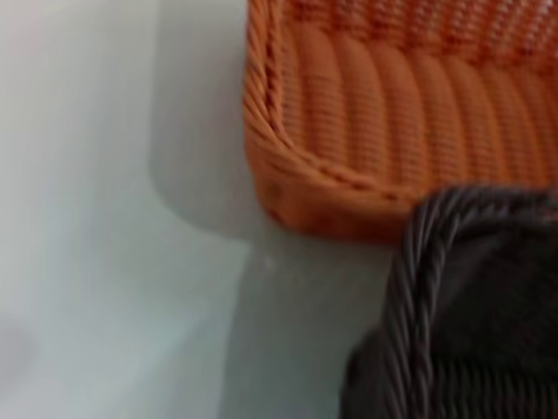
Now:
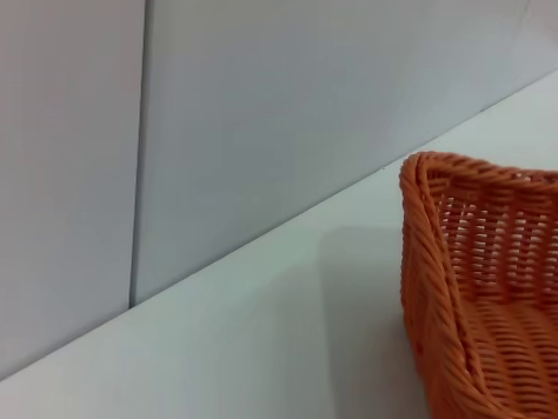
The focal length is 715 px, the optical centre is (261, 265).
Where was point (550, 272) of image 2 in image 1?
[420, 8]
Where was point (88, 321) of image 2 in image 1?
out of view
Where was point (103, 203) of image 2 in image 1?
out of view
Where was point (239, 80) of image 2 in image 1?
out of view
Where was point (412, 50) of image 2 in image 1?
out of view
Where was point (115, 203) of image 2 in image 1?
out of view
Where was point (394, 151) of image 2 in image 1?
out of view
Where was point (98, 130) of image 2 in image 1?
out of view
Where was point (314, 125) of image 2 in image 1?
out of view
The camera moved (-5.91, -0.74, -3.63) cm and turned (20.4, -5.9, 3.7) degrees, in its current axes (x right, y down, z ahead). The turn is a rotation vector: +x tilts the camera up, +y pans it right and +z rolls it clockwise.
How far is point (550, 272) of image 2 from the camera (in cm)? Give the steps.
In image 1: (420, 8)
Lens distortion: small
With the camera's turn undone = (420, 8) rotated by (-20.4, 5.9, -3.7) degrees = (479, 258)
Disparity in x = 479 - 550 = -71 px
Pixels from centre = 479 - 261 = 218 px
Depth = (focal length · move right - pixels from centre · move ahead) / disparity = (715 · (-5.91) - 218 · (-3.63)) / (-71) = (-4225.65 - (-791.34)) / (-71) = -3434.31 / (-71) = 48.4 cm
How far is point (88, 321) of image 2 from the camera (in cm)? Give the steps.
In image 1: out of view, so can't triangulate
Depth by eye ≈ 41.1 cm
